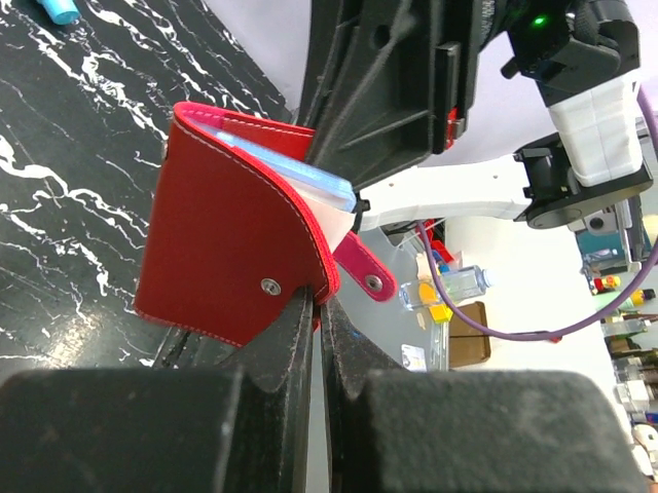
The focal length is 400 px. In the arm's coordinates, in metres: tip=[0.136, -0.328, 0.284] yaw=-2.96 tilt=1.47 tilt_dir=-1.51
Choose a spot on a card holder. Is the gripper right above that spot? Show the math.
Card holder: pixel (236, 240)
Where the gripper would land: (40, 390)
Gap right in the picture ≈ -0.032 m, ignoring height (the point only appears right of the landing spot because of the viewpoint)
Gap up in the picture ≈ 0.014 m
Picture right, in the arm's axes = (cos(yaw), sin(yaw)) = (cos(-2.96), sin(-2.96)) = (-0.984, -0.181)
Picture up, in the arm's axes = (-sin(yaw), cos(yaw)) = (0.181, -0.984)
Move = gap right × picture right + gap up × picture up = -0.032 × (-0.984, -0.181) + 0.014 × (0.181, -0.984) = (0.034, -0.008) m
New position = tip + move = (0.136, -0.328) + (0.034, -0.008) = (0.170, -0.336) m
Distance to move = √(0.034² + (-0.008)²) = 0.035 m
Lined up (within 0.02 m)? 0.035 ≥ 0.02, so no
